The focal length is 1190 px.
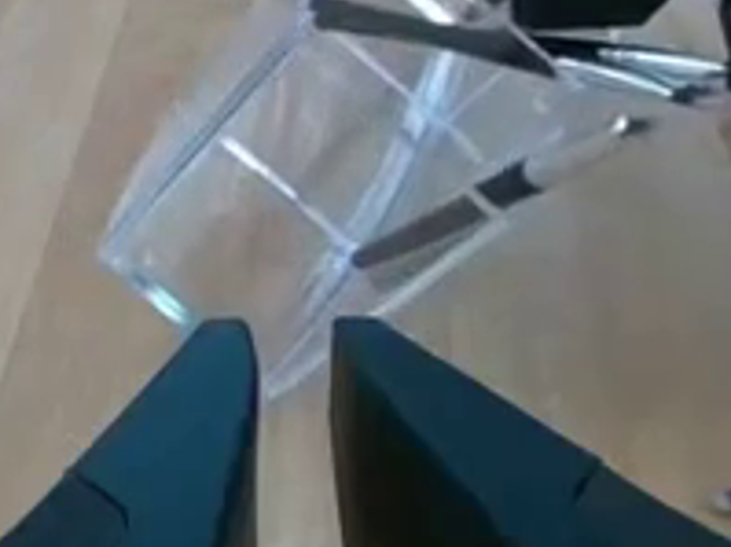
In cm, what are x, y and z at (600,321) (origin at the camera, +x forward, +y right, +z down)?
(29.6, 5.4, 1.0)

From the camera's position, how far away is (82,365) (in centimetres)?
27.9

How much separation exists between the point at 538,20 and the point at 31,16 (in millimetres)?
227

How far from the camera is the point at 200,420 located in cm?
8.3

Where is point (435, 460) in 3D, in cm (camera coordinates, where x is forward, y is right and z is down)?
(7.9, 0.4, 1.2)

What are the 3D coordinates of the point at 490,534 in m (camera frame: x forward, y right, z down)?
(0.070, 0.007, 0.014)

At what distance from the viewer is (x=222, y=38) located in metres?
0.405

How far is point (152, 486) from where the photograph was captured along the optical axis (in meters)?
0.073

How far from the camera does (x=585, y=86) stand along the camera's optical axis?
26.5 centimetres

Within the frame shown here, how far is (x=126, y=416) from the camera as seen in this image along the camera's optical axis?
84mm

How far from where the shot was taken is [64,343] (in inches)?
11.25

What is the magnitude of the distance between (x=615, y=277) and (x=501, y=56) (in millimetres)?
76

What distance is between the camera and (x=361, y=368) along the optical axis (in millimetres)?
95

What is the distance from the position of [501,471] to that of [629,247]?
0.247 metres

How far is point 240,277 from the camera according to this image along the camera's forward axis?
11.79 inches
